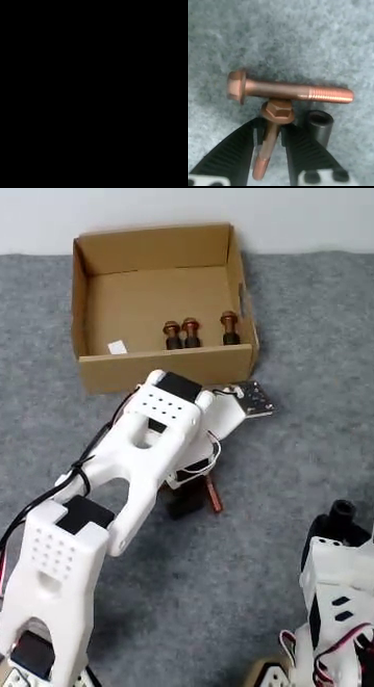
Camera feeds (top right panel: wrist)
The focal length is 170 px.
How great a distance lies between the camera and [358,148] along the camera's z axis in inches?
5.43

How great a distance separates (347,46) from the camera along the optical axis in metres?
0.101

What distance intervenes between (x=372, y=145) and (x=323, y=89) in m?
0.071

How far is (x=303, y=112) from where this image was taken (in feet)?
0.391

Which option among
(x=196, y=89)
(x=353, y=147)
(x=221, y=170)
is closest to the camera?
(x=221, y=170)

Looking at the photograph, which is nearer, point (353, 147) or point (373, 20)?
point (373, 20)

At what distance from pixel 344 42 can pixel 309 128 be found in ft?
0.172

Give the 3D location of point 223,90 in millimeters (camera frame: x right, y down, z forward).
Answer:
(-35, -1, 107)

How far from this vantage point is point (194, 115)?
11.3 centimetres

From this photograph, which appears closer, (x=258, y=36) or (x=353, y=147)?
(x=258, y=36)

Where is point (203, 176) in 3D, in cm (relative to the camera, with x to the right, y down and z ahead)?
(-3.3, 3.5, 7.3)

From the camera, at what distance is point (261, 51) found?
0.321 feet

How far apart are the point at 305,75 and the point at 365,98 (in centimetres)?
4.5

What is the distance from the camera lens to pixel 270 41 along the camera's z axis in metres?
0.096

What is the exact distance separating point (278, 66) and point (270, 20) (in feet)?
0.084

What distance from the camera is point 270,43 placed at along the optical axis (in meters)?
0.096

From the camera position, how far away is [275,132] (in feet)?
0.359

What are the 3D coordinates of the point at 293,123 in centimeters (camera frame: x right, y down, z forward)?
(0.9, 2.1, 12.3)

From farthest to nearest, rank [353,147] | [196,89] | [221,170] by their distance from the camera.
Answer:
[353,147], [196,89], [221,170]

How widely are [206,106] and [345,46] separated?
9.2 centimetres

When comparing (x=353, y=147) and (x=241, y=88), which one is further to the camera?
(x=353, y=147)

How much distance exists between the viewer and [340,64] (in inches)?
4.15
